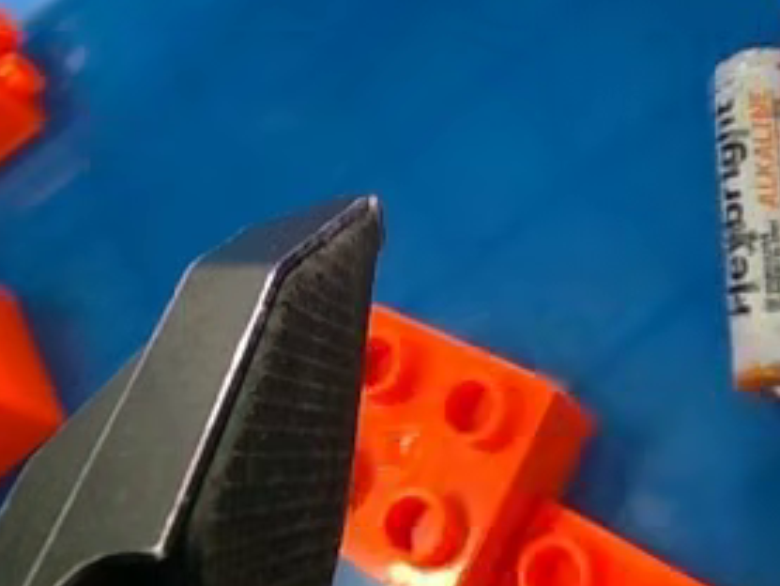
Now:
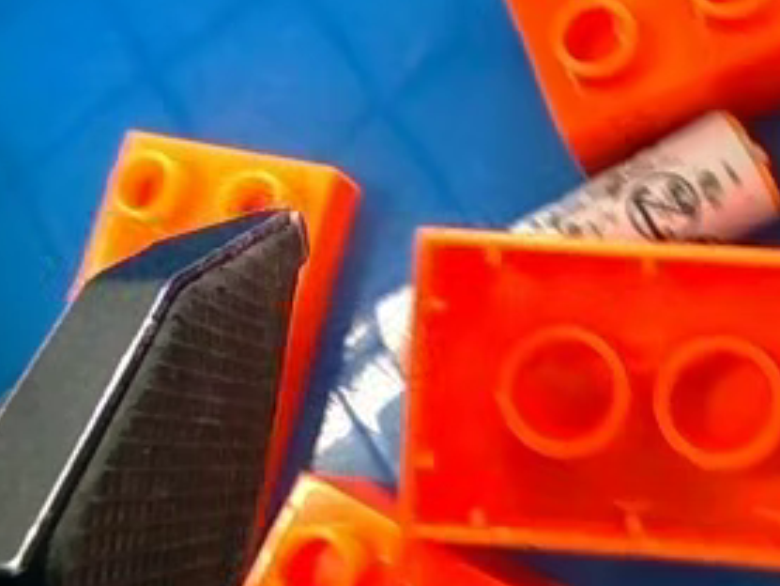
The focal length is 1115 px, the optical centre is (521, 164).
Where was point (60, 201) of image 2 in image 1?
out of view
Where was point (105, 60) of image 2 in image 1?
hidden
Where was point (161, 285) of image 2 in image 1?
on the gripper
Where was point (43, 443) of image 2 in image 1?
on the gripper
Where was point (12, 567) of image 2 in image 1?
on the gripper
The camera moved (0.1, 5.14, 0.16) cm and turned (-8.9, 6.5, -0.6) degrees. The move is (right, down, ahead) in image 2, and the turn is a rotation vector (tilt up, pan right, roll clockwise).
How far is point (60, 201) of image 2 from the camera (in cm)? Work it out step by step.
Match in image 1: out of view, so can't triangulate
Depth: about 16.0 cm
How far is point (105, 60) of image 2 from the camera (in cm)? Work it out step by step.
Match in image 1: hidden, so can't triangulate
Depth: about 16.6 cm
